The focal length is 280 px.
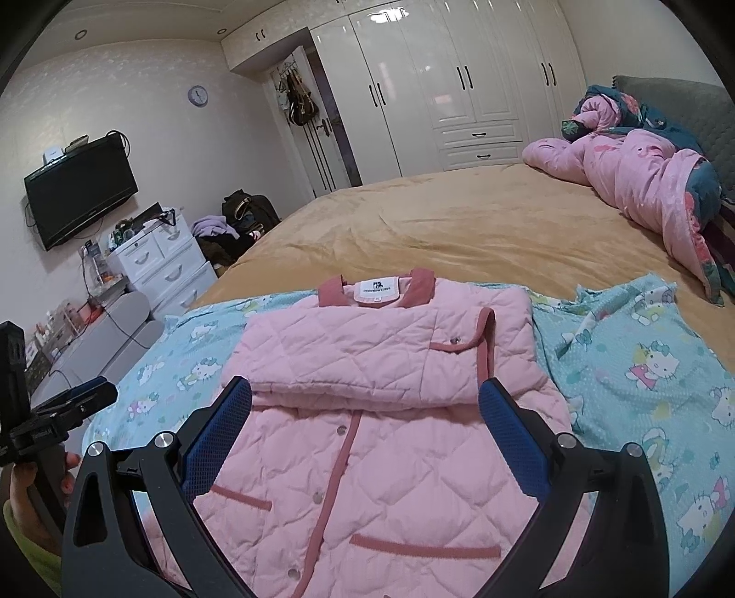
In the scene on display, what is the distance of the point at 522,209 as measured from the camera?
805 millimetres

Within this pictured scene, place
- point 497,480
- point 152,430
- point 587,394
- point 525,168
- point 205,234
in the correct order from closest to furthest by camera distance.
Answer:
1. point 497,480
2. point 587,394
3. point 152,430
4. point 525,168
5. point 205,234

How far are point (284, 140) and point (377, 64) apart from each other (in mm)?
1600

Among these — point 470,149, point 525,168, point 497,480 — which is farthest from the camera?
point 470,149

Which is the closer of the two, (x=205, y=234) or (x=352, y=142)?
(x=205, y=234)

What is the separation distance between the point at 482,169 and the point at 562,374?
1437mm

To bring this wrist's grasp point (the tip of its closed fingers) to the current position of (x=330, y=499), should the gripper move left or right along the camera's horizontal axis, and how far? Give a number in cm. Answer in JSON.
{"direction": "left", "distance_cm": 3.9}

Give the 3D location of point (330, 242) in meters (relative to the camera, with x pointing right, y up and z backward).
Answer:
(-0.120, 0.206, -0.965)

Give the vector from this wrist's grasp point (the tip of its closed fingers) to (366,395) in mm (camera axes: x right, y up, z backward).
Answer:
(0, -78, -204)

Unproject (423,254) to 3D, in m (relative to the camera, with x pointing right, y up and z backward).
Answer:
(0.147, 0.122, -0.702)

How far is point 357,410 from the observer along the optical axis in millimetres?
355

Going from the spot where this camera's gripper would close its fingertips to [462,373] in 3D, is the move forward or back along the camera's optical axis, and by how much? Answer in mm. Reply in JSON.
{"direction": "forward", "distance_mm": 169}

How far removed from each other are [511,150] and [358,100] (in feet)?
4.80

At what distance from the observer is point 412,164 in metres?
2.39

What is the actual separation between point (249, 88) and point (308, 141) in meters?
1.05

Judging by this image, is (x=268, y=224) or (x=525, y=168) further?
(x=268, y=224)

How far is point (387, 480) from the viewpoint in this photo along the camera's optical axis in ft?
0.84

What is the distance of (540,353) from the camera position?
1.158ft

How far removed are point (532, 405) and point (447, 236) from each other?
1.881 ft

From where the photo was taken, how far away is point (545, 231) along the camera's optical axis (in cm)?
64.9

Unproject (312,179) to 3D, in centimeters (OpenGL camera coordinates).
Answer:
(-66.4, 152.3, -324.5)

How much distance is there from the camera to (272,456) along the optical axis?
1.040ft

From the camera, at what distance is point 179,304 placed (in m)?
1.45

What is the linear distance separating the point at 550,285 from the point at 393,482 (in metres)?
0.45

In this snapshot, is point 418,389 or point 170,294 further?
point 170,294

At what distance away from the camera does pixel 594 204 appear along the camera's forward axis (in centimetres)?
72.0

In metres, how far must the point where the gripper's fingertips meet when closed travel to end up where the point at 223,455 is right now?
0.07
